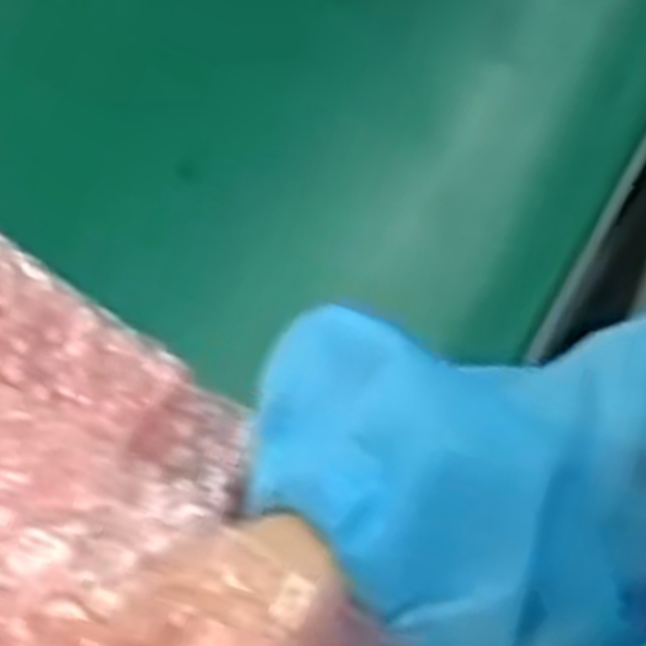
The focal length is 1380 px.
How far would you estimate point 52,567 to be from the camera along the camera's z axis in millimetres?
369

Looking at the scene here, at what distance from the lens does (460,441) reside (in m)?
0.404

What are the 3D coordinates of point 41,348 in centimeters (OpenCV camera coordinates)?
(-10.1, 1.0, 49.5)

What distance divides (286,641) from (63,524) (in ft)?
0.219

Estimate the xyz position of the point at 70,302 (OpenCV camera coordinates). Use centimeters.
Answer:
(-9.3, -0.7, 50.7)

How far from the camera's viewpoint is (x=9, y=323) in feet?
1.639

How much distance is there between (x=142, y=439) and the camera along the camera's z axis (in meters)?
0.493

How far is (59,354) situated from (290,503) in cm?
12.5

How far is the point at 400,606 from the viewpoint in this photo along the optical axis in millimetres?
408

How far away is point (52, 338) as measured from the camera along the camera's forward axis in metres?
0.496

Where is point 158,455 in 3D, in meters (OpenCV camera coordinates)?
(-0.058, 0.047, 0.494)

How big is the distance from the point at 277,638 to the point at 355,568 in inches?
1.33

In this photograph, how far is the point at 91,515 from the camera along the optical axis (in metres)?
0.380

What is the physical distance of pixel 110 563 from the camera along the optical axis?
37.6 centimetres

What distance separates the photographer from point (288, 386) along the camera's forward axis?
1.466 ft
